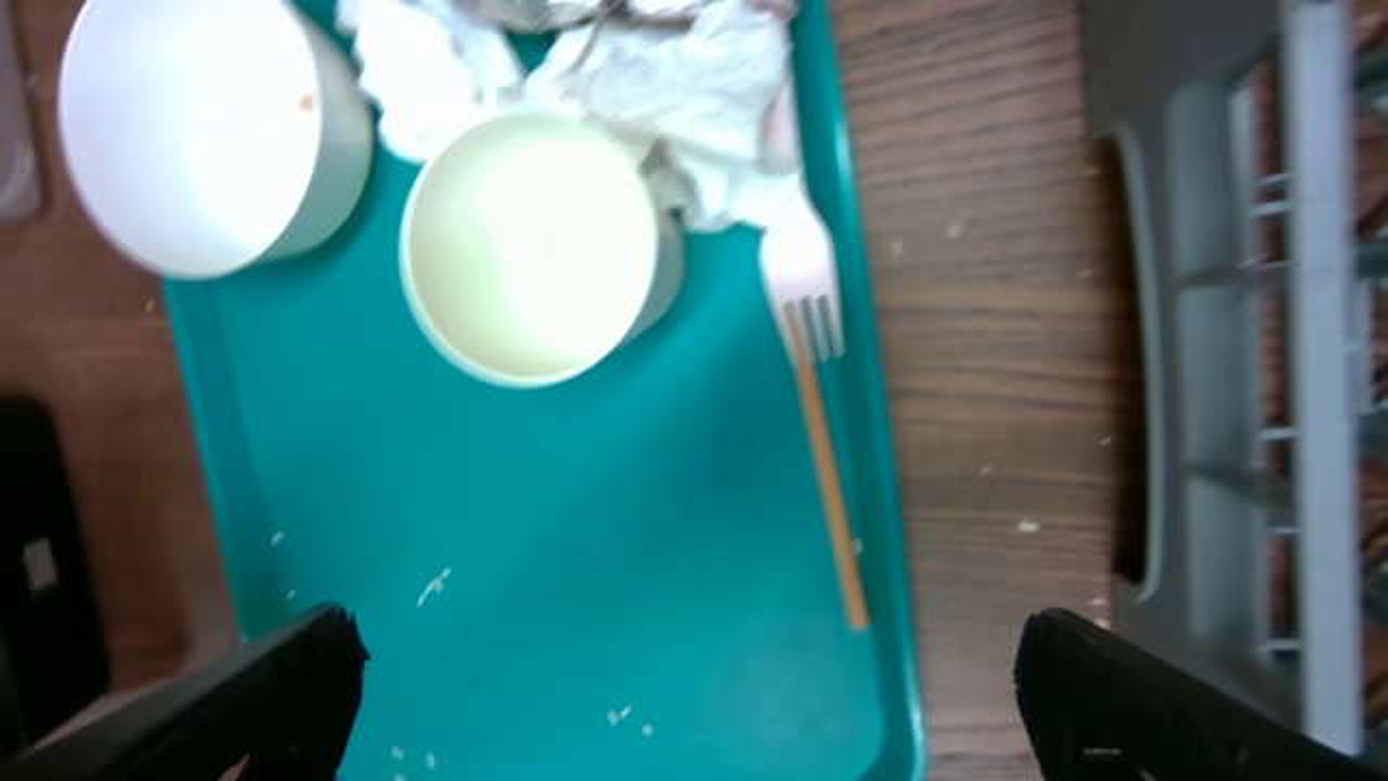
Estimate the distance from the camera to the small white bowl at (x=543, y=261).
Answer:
It's roughly 21.8 centimetres from the lens.
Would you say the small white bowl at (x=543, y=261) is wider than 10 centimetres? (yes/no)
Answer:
No.
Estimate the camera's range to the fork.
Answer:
I'd estimate 25.1 centimetres.
